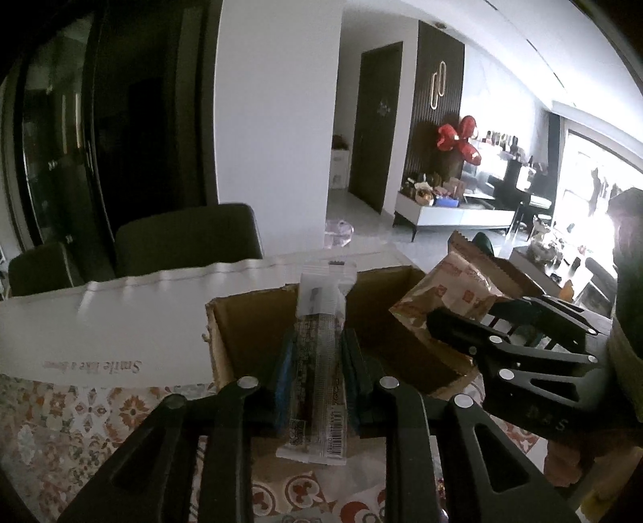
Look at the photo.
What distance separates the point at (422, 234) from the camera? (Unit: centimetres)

Close to 245.0cm.

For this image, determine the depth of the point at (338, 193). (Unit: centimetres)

The point at (338, 193) sits about 335.8cm away.

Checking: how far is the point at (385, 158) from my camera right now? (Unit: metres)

Maybe 2.523m.

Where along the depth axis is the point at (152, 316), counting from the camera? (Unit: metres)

The depth is 0.376m.

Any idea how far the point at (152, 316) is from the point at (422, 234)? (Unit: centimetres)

Estimated: 256.0cm.

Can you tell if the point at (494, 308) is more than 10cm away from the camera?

yes

